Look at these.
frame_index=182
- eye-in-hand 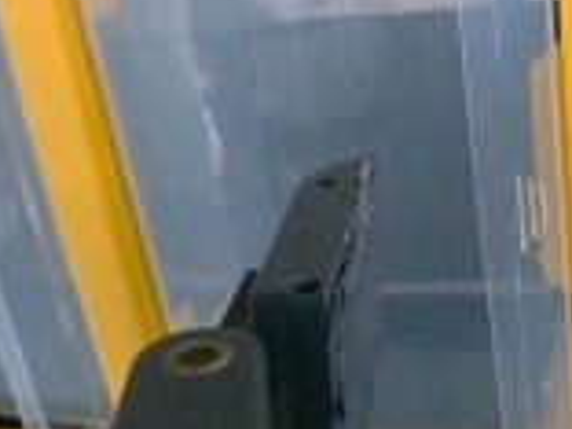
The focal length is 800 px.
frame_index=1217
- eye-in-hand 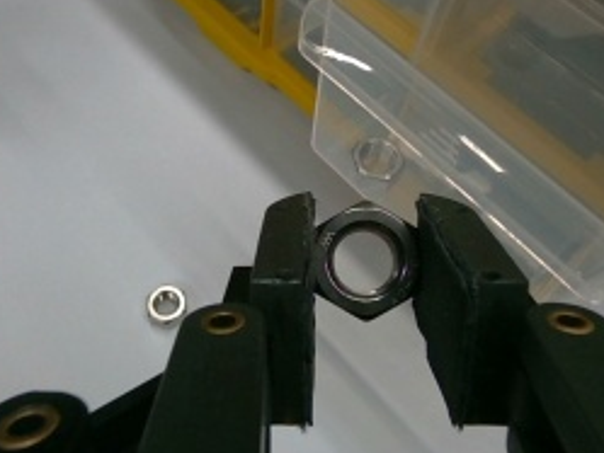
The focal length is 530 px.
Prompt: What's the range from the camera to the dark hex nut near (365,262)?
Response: ~33 cm

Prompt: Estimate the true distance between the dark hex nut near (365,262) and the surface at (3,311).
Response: ~21 cm

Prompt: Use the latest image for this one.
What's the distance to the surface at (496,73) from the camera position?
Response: ~23 cm

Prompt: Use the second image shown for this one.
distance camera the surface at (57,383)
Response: ~28 cm

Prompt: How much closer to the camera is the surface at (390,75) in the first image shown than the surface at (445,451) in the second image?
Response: 15 cm

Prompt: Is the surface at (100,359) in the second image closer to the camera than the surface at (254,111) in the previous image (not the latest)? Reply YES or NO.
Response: NO

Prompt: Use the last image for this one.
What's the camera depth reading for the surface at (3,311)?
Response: ~29 cm

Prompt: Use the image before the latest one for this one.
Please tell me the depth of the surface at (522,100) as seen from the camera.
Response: ~12 cm

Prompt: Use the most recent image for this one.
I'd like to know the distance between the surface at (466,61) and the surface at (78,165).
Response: ~25 cm

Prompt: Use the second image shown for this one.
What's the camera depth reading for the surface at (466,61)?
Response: ~24 cm

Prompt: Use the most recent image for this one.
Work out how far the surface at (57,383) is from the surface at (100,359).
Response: ~2 cm

